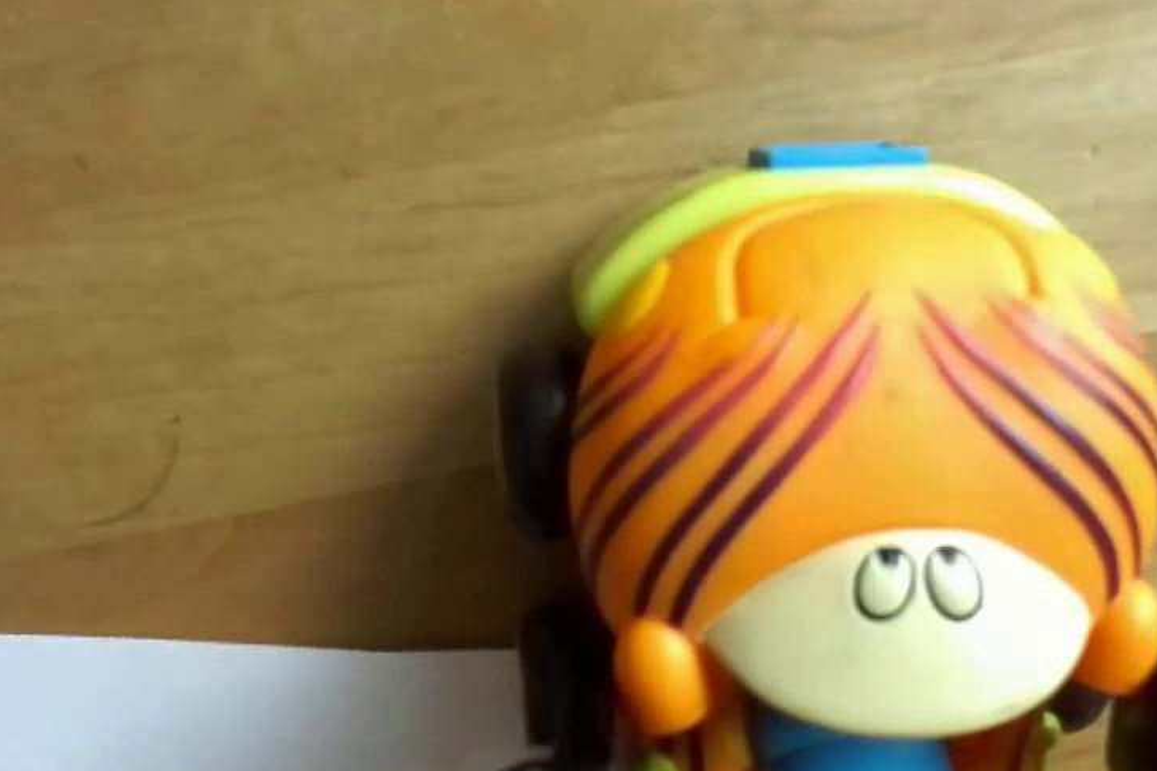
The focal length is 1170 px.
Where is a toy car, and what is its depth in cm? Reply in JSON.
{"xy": [836, 457], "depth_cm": 13.0}
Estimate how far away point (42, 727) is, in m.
0.203
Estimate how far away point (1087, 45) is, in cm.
17.4
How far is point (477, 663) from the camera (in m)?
0.209
